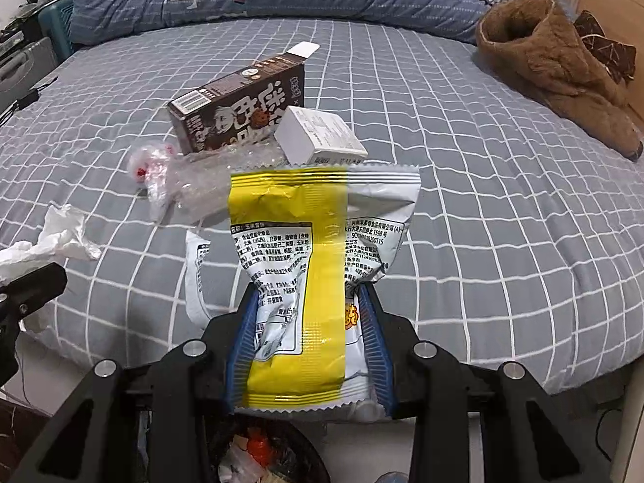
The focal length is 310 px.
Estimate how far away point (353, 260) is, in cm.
11.3
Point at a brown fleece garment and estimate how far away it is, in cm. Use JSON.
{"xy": [526, 37], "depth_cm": 46.9}
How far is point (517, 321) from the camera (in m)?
0.217
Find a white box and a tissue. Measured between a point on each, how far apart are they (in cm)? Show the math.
White box: pixel (309, 137), depth ≈ 27.3 cm
Tissue: pixel (62, 237), depth ≈ 12.3 cm
Gap in the image plane ≈ 15.6 cm
Depth gap = 27.3 - 12.3 = 15.0 cm
Total distance = sqrt(gap in the image plane^2 + depth gap^2) = sqrt(15.6^2 + 15.0^2) = 21.6 cm
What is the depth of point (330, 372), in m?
0.085
